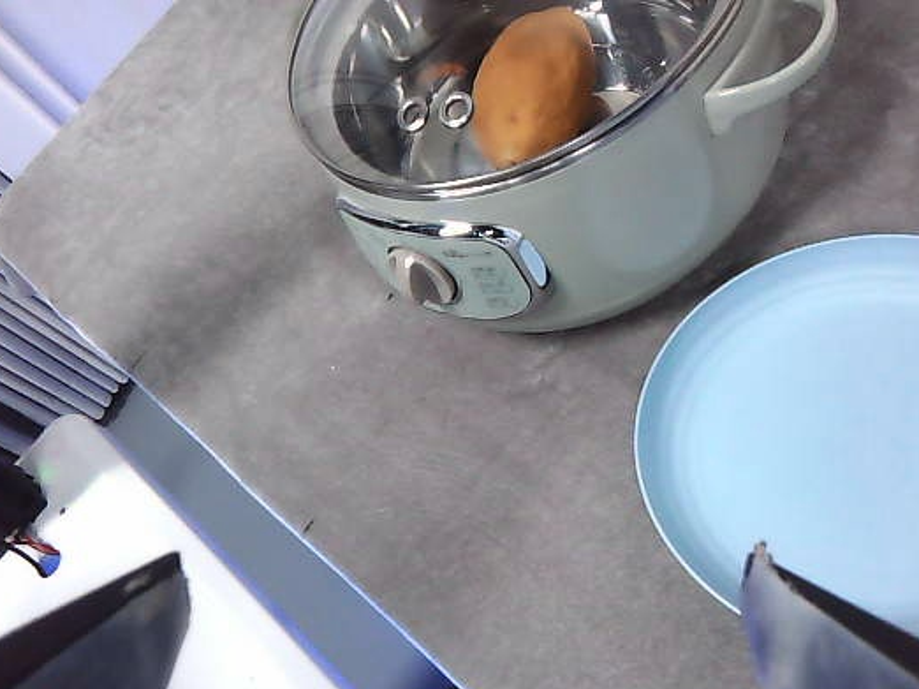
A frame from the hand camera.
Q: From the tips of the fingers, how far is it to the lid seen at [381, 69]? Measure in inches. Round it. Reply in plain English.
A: From the fingertips, the distance to the lid seen at [381, 69] comes to 16 inches.
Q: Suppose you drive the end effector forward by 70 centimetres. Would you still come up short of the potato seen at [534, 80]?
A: nope
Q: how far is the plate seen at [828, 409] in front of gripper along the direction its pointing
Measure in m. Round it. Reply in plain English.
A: The gripper's remaining advance to be level with the plate seen at [828, 409] is 0.24 metres.
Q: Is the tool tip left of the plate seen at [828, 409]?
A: yep
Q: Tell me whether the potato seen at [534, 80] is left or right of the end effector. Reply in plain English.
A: In the photo, the potato seen at [534, 80] is found to the right of the gripper.
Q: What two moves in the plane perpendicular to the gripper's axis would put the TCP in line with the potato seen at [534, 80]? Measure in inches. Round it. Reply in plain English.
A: To line the gripper up with the potato seen at [534, 80] in its own frame, it should move 1 inch to the right and 3 inches up.
